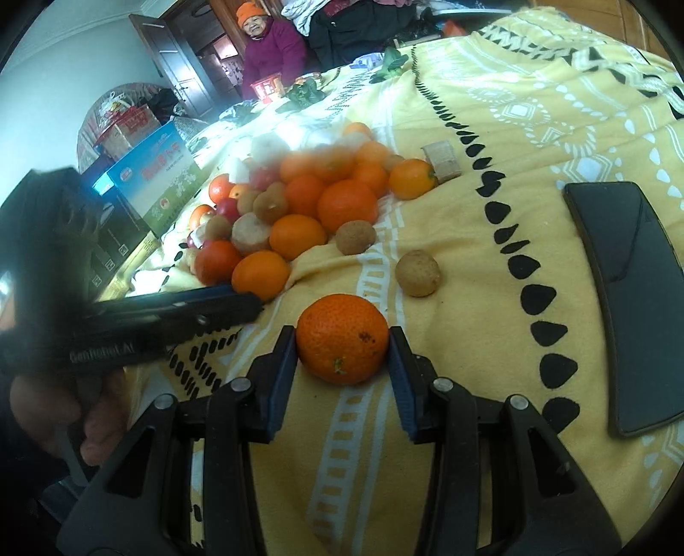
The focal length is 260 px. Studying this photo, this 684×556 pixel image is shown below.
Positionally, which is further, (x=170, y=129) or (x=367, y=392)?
(x=170, y=129)

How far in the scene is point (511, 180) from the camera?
0.454ft

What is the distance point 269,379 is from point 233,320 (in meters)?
0.07

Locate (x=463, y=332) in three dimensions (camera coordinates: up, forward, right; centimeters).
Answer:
(-2.7, 10.5, 5.6)

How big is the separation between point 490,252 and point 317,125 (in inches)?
13.21

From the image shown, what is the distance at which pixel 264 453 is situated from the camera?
0.10 metres

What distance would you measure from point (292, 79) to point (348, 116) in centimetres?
112.0

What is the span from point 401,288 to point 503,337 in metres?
0.06

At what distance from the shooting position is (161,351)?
0.284 ft

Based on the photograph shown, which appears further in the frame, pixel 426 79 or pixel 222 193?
pixel 426 79

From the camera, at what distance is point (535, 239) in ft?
0.37

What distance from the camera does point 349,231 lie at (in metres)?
0.16

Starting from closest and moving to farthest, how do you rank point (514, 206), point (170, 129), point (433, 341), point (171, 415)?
point (171, 415) < point (433, 341) < point (514, 206) < point (170, 129)

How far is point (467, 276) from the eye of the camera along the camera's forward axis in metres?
0.12

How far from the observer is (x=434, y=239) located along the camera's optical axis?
149 mm

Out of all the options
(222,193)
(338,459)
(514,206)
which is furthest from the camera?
(222,193)

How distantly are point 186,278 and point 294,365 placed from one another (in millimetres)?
183

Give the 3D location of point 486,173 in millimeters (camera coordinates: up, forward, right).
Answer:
(67, 150, 102)

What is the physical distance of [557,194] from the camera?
0.12 meters

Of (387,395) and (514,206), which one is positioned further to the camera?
(514,206)

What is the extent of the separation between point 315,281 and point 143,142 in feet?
1.31

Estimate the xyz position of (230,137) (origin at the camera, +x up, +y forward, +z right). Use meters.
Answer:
(0.379, 0.628, -0.302)

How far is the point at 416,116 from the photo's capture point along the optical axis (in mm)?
280
